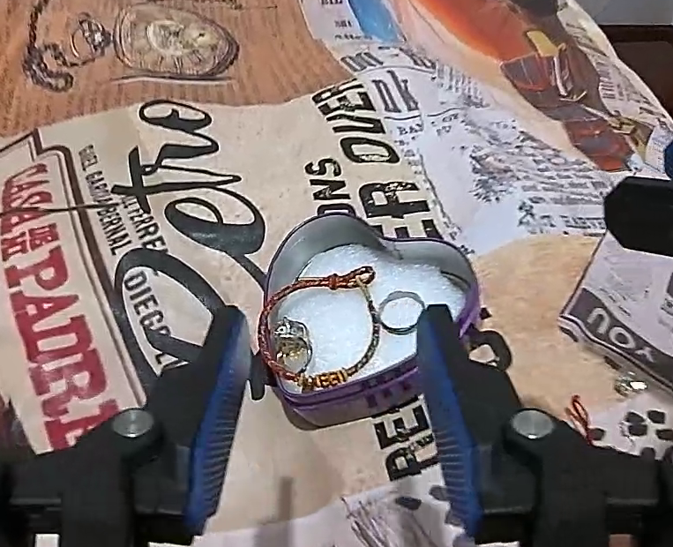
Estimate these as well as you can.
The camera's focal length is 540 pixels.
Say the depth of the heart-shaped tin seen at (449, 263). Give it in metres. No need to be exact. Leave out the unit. 0.25
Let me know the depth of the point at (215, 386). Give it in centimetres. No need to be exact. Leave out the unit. 9
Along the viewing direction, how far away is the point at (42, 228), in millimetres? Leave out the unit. 290
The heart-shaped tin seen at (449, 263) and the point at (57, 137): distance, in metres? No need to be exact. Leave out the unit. 0.33
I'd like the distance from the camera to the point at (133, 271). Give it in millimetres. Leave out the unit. 278
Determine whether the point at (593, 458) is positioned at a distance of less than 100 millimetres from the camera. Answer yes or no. Yes
